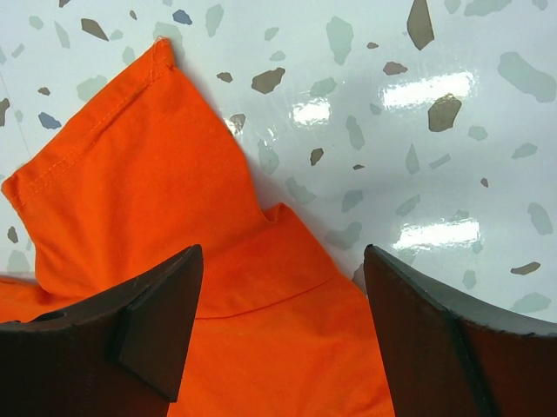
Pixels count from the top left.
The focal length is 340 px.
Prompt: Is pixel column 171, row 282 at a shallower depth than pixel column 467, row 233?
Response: yep

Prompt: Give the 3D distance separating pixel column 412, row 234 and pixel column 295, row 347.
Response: 4.0 inches

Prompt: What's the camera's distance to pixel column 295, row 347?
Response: 8.5 inches

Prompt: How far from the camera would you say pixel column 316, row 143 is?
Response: 7.3 inches

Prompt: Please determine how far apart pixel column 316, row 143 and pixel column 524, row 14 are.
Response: 4.3 inches

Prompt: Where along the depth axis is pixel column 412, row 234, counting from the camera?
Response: 7.4 inches

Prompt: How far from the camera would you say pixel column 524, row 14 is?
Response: 6.0 inches

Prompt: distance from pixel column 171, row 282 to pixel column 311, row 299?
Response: 4.1 inches

